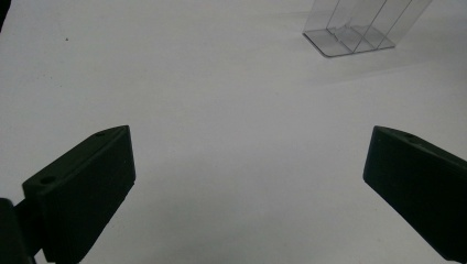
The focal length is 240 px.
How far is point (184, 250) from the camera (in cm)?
14.7
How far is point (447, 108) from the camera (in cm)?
26.6
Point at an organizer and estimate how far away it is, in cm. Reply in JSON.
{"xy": [353, 26], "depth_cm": 27.2}
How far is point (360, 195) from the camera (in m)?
0.186
